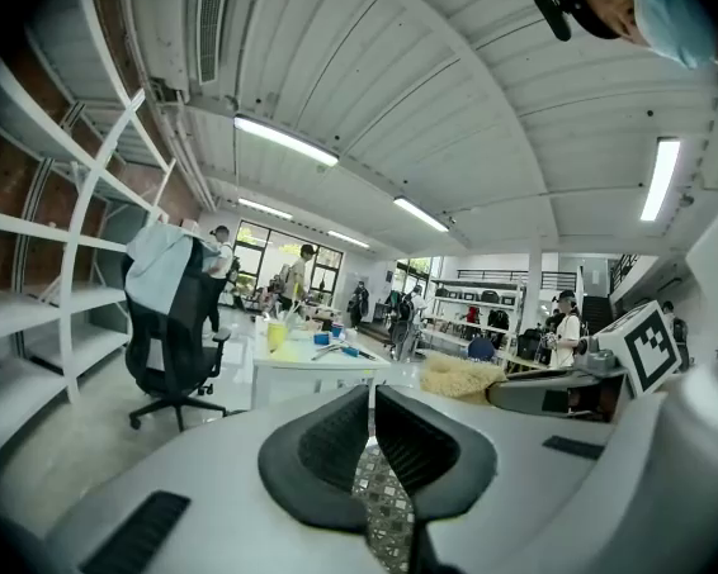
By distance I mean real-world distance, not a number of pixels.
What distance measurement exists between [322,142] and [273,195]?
1.907 metres

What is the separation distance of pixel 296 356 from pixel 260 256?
4877 millimetres

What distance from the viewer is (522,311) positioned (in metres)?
2.787

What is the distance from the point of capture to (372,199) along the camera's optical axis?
10.901 ft

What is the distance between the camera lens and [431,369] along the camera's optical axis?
0.613 feet

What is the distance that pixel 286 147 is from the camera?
7.625 ft

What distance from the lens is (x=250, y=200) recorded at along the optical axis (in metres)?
3.679

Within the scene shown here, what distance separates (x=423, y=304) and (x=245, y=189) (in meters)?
4.106

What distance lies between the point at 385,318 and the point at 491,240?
3.309 metres

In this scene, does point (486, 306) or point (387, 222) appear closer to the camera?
point (486, 306)

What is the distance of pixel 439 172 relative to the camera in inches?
87.33

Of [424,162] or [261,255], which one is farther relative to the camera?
[261,255]

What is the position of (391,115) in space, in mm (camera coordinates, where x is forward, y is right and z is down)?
(1568, 309, -1769)

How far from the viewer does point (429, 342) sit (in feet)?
14.338

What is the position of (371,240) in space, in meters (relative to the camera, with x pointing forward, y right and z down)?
(4.893, 0.309, -1.229)

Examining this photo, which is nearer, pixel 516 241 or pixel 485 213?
pixel 485 213

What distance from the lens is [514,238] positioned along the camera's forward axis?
3.115m

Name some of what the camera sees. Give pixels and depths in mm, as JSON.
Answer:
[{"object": "scrubber", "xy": [464, 378], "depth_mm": 154}]
